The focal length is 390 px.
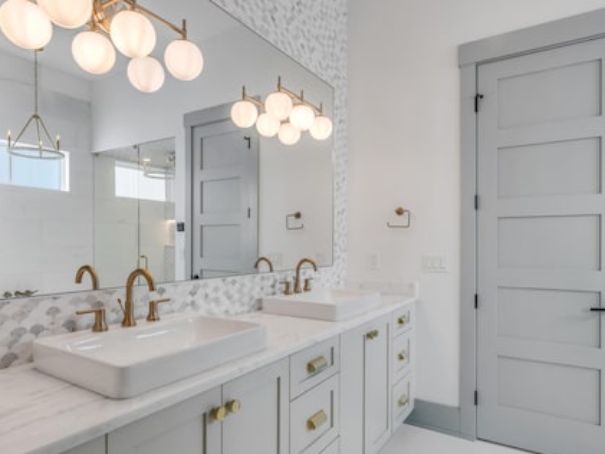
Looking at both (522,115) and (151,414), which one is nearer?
(151,414)

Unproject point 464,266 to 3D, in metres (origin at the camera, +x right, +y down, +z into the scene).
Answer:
(1.03, 0.26, 2.47)

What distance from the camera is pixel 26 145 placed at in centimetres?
120

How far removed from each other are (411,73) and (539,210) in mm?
1231

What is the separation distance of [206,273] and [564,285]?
198 cm

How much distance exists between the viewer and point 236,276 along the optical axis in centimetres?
195

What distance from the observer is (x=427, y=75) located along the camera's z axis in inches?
105

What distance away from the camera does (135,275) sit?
1351mm

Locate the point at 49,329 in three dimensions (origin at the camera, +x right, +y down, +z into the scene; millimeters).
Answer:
(-786, 321, 1189)

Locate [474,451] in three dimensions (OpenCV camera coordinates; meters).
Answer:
(1.03, 1.34, 2.25)

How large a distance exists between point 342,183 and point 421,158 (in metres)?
0.58

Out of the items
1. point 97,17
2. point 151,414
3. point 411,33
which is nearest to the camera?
point 151,414

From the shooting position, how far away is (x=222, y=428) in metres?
1.05

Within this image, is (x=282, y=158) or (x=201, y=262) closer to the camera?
(x=201, y=262)

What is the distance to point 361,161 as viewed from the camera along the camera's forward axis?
9.56 feet

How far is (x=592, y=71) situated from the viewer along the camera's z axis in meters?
2.22

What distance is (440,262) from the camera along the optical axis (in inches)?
101

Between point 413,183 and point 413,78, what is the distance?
719 millimetres

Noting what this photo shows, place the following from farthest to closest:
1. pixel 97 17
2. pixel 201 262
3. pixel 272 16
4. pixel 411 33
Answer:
1. pixel 411 33
2. pixel 272 16
3. pixel 201 262
4. pixel 97 17

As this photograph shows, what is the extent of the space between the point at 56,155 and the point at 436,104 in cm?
223

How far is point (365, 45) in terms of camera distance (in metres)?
2.95

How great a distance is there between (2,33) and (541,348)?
2.81 meters

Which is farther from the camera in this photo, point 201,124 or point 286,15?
point 286,15
